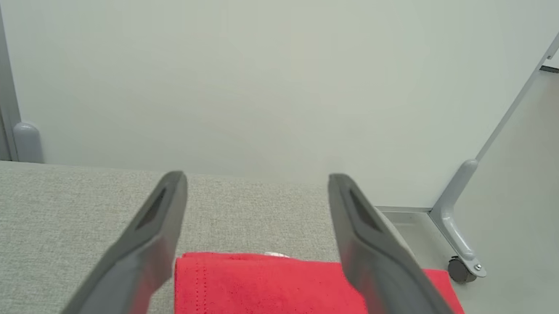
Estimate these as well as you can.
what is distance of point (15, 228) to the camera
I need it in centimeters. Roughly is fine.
27
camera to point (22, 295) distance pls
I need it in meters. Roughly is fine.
0.23
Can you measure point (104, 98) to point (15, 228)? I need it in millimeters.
363
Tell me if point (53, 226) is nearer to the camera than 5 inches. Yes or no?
No.
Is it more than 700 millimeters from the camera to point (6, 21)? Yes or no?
No.
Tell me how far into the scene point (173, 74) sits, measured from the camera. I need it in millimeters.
589
